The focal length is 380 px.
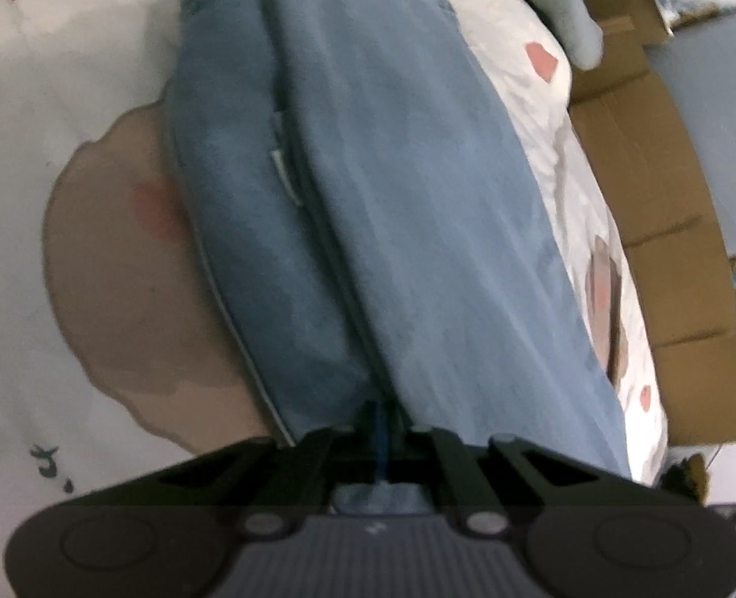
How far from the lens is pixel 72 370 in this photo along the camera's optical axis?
0.317 feet

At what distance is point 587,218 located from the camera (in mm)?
419

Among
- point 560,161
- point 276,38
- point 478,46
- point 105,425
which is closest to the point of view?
point 105,425

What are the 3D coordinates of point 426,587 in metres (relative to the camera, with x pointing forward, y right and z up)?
(0.042, 0.008, -0.041)

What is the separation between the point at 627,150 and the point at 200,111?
2.261 ft

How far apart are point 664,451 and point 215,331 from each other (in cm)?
78.1

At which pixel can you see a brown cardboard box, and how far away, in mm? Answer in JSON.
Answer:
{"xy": [651, 227], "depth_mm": 515}

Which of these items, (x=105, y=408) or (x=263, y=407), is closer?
(x=105, y=408)

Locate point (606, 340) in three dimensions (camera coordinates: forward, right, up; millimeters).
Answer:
(383, 286, -48)

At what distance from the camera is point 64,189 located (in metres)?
0.103

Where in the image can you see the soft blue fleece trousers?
(380,191)

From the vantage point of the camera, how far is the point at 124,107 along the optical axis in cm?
12.1

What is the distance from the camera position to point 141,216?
0.123 metres

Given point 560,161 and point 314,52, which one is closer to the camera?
point 314,52

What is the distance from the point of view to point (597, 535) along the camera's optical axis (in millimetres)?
47

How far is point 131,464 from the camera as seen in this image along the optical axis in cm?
10.3

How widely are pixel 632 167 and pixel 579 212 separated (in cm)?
27.7

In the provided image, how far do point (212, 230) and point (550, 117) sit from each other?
45.2 cm

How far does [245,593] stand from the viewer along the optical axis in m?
0.039
